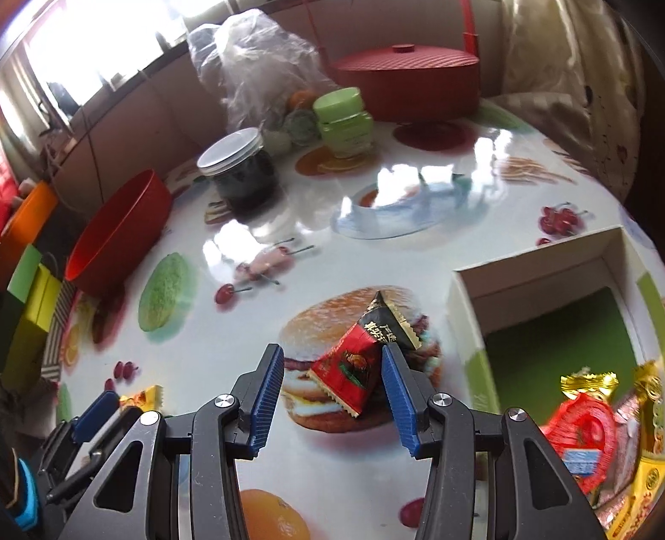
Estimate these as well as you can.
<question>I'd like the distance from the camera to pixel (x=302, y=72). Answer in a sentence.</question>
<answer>Pixel (x=302, y=72) sits about 25.3 cm away.</answer>
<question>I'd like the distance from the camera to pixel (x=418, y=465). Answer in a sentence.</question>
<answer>Pixel (x=418, y=465) sits about 9.8 cm away.</answer>
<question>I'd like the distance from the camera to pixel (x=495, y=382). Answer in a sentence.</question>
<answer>Pixel (x=495, y=382) sits about 10.8 cm away.</answer>
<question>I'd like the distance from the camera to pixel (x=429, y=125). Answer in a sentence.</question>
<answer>Pixel (x=429, y=125) sits about 26.1 cm away.</answer>
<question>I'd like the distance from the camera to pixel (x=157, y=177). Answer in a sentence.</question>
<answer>Pixel (x=157, y=177) sits about 29.5 cm away.</answer>
